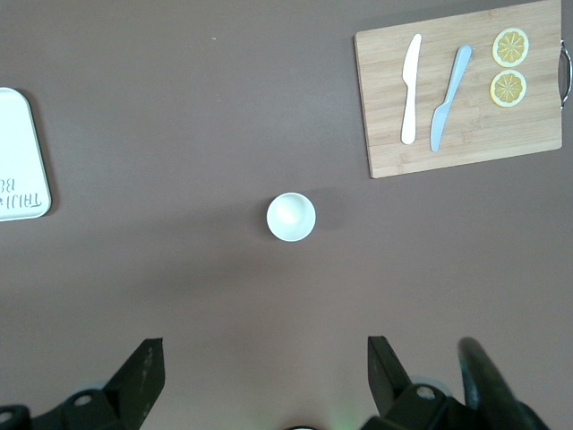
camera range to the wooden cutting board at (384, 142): 59.1 centimetres
